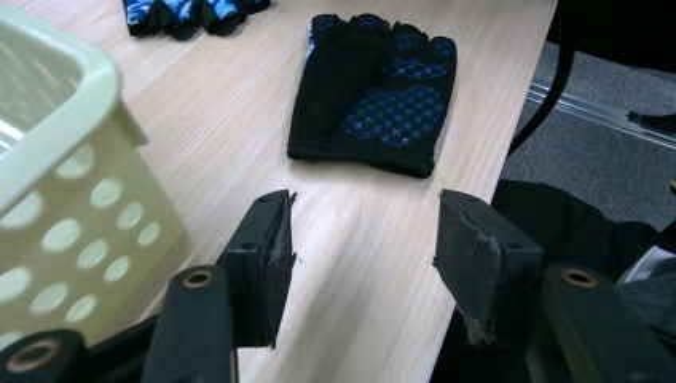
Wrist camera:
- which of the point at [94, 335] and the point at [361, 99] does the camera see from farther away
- The point at [361, 99].
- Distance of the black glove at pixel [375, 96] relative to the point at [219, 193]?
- 0.093 m.
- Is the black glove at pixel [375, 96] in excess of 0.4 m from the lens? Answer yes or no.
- No.
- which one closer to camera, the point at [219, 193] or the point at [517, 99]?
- The point at [219, 193].
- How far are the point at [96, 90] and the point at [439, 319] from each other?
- 0.132 m.
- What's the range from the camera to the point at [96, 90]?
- 0.076 m.
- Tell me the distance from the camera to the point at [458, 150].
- 0.177 m.
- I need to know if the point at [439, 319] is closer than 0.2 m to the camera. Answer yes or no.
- Yes.
